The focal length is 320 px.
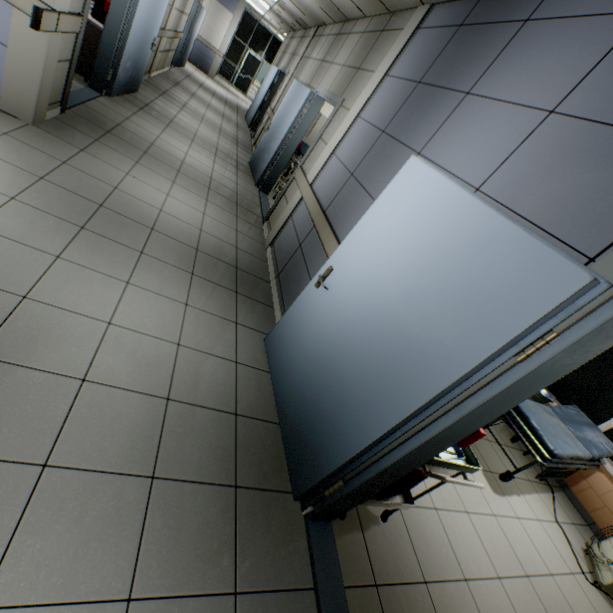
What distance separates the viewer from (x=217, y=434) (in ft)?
7.04

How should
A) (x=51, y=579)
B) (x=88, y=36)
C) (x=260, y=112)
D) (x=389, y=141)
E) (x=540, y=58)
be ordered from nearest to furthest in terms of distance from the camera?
1. (x=51, y=579)
2. (x=540, y=58)
3. (x=389, y=141)
4. (x=88, y=36)
5. (x=260, y=112)

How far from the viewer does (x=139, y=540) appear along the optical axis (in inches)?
59.7

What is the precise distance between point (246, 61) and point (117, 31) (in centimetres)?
1544

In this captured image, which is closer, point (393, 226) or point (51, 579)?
point (51, 579)

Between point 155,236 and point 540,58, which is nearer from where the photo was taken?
point 540,58

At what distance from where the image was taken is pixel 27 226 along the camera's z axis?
242 centimetres

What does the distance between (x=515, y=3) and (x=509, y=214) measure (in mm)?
1798

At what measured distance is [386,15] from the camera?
14.0 ft

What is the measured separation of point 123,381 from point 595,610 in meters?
4.98

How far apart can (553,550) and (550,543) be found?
7 cm

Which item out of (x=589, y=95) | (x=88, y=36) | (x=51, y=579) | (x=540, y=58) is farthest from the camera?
(x=88, y=36)

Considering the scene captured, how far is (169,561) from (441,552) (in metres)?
2.18

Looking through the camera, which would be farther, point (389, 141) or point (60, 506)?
point (389, 141)

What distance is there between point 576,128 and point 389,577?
9.38ft

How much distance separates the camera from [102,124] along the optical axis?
4472 millimetres

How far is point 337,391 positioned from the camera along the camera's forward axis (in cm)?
209

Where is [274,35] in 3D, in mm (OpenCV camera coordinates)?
(-1745, -14544, 16915)

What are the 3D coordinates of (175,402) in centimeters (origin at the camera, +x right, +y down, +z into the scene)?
(-88, 64, 213)

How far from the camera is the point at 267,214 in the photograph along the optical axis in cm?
539

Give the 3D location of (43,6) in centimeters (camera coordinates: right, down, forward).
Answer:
(-242, -275, 286)

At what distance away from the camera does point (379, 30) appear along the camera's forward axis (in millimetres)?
4286

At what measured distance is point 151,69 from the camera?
778 cm
